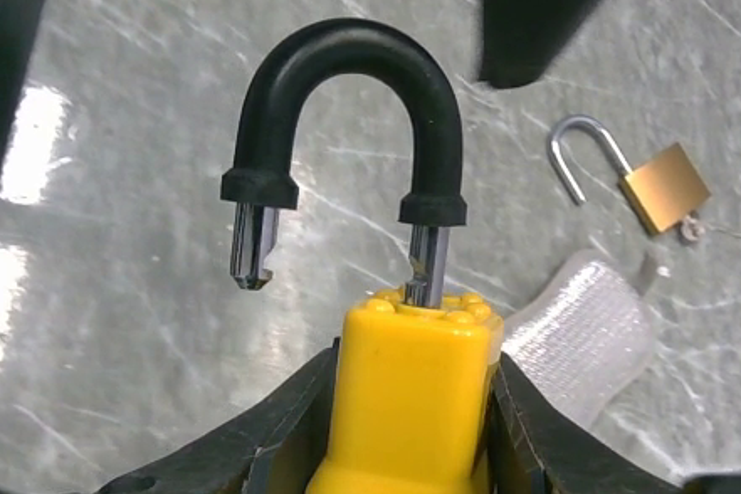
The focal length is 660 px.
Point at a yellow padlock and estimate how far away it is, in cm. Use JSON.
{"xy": [402, 478], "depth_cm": 9.7}
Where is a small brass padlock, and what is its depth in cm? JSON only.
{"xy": [664, 189], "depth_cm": 50.0}
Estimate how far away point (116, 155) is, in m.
0.363
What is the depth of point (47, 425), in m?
0.322
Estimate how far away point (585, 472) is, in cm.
8.0
